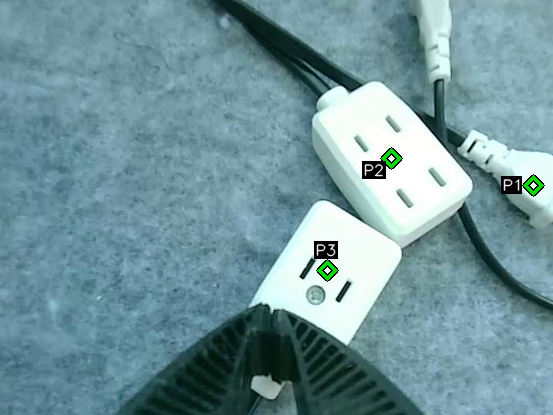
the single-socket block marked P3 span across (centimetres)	2.7
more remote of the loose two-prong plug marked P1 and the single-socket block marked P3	loose two-prong plug
